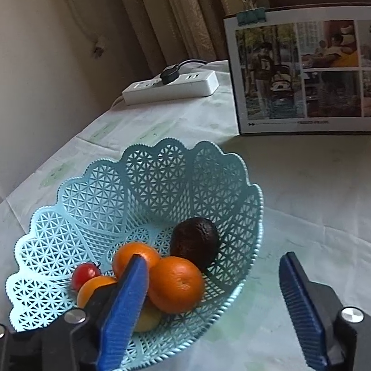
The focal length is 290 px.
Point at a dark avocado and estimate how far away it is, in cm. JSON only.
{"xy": [195, 241], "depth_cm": 20.6}
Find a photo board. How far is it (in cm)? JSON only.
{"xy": [353, 72], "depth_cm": 26.2}
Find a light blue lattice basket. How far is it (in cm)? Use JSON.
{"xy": [165, 181], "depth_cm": 27.8}
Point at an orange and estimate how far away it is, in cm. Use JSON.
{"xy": [177, 283], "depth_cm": 17.4}
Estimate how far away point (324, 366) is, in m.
0.062
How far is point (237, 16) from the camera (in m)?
0.279
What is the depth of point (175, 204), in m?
0.271
